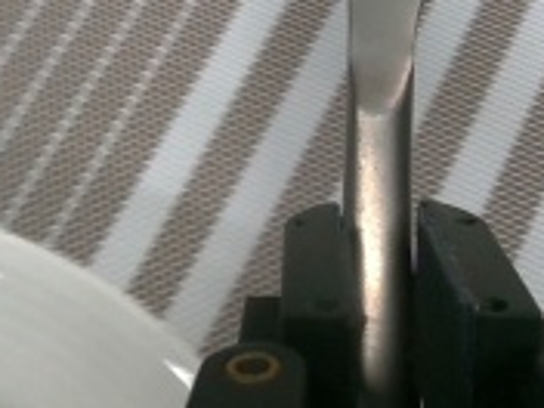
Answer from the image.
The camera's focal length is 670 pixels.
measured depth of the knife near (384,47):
11 centimeters.
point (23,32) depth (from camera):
18 centimeters.
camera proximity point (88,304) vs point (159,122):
Point (88,304).
